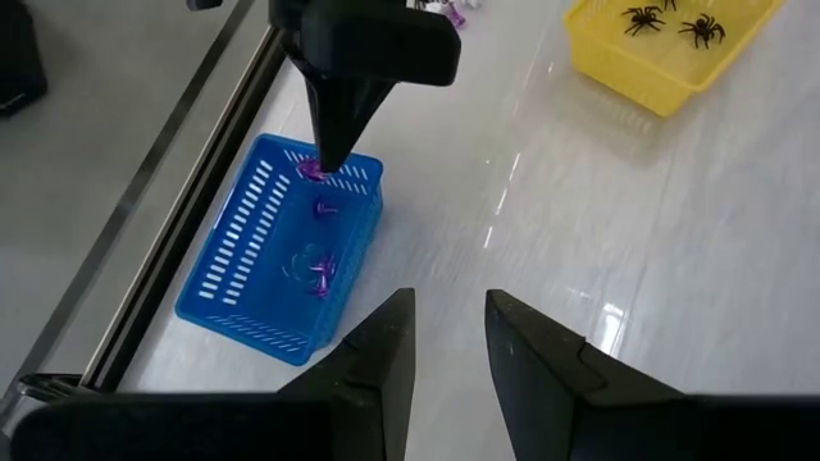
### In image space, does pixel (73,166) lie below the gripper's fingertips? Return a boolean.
false

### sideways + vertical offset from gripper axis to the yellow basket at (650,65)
151 mm right, then 68 mm up

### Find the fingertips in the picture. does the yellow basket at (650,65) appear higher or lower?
higher

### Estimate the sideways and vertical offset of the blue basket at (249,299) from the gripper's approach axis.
147 mm left, then 112 mm down

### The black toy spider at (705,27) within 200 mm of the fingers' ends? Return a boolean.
false

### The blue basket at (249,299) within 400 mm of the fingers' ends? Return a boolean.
true

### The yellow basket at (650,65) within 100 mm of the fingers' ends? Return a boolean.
false

